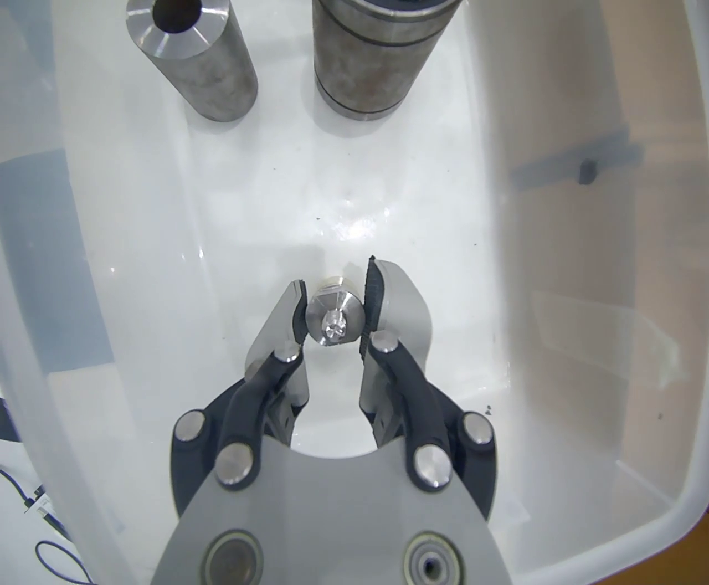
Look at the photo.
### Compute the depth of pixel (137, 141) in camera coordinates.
About 14 cm

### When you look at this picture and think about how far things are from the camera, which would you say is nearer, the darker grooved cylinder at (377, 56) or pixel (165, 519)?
The darker grooved cylinder at (377, 56)

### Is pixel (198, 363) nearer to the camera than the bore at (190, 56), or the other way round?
The bore at (190, 56)

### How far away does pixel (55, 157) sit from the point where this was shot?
About 13 cm

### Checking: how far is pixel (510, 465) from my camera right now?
About 18 cm

